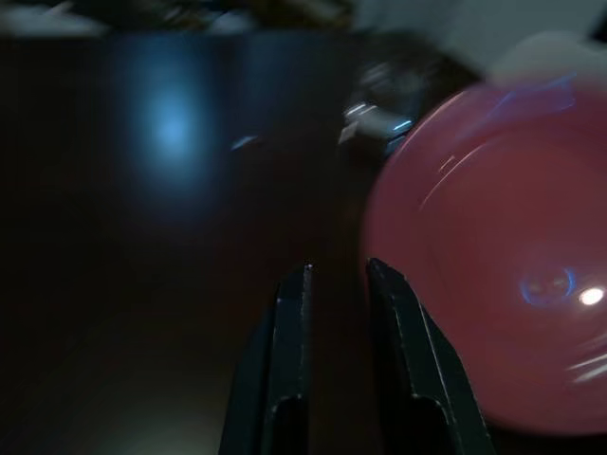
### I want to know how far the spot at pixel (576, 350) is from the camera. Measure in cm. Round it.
Around 21 cm.

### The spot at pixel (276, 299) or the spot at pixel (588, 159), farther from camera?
The spot at pixel (588, 159).

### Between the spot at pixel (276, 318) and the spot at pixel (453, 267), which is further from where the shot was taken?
The spot at pixel (453, 267).

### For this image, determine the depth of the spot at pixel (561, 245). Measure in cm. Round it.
Around 21 cm.

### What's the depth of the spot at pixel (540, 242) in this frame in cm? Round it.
Around 21 cm.

